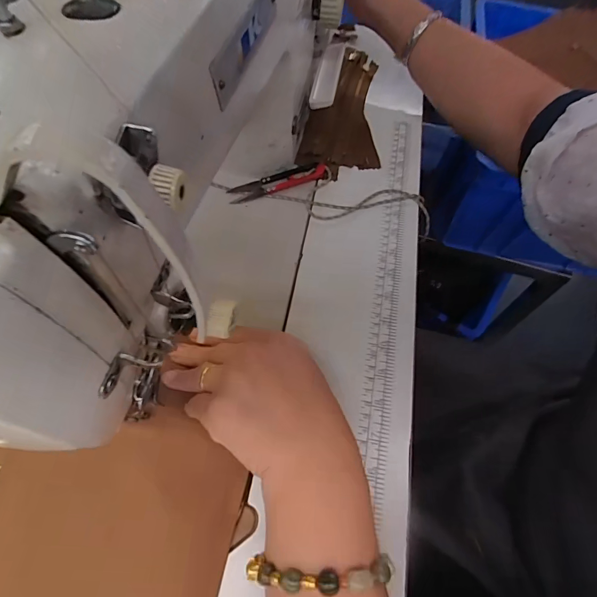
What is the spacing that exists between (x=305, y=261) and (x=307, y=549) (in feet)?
0.787

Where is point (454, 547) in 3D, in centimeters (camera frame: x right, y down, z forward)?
(14.2, 22.5, 35.4)

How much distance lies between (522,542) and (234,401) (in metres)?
0.296

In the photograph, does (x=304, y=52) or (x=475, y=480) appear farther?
(x=304, y=52)

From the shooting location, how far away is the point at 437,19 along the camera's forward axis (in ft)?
1.372

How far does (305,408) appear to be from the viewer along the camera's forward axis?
0.778 feet

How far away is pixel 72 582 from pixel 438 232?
2.190ft

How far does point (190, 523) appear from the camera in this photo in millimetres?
255

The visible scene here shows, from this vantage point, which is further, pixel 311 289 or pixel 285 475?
pixel 311 289

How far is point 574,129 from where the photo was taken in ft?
1.034

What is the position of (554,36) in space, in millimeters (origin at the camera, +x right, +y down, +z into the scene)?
(413, -423, 631)

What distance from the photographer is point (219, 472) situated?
0.896ft

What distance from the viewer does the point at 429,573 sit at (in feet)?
1.126

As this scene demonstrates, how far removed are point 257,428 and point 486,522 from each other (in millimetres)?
269

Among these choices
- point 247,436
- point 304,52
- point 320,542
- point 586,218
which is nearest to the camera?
point 320,542

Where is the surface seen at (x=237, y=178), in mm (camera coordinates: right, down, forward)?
(-65, -127, 416)

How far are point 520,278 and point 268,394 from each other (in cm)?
69.6

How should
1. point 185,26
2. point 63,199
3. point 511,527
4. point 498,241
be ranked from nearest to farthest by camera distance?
point 63,199 → point 185,26 → point 511,527 → point 498,241

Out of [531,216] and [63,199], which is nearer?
[63,199]

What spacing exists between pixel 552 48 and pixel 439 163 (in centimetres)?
25.9

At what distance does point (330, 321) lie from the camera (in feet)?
1.127

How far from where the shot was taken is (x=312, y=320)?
34.4 centimetres

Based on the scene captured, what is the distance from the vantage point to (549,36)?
24.70 inches
